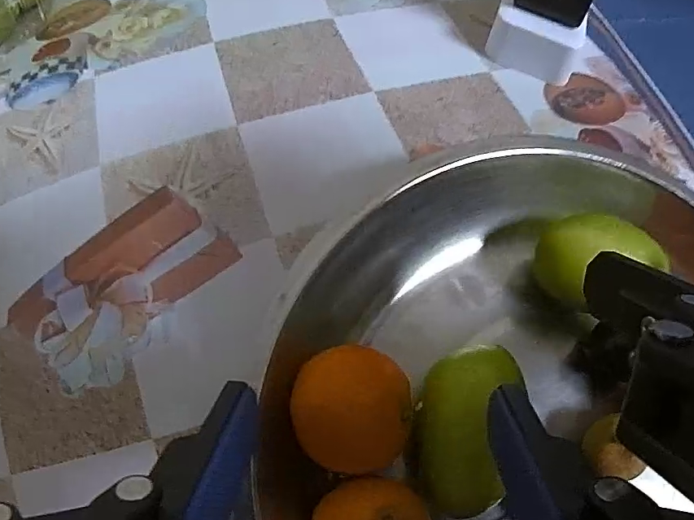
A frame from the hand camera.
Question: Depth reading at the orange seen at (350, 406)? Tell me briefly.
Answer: 5.3 inches.

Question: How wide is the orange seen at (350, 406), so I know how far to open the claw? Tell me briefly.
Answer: Somewhere near 1.4 inches.

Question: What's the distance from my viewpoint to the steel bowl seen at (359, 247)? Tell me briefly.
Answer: Estimated at 6.5 inches.

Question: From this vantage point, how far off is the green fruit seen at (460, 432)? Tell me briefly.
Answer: Roughly 5.4 inches.

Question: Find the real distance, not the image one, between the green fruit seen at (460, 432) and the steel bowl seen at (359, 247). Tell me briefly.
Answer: Around 2.7 inches, point to point.

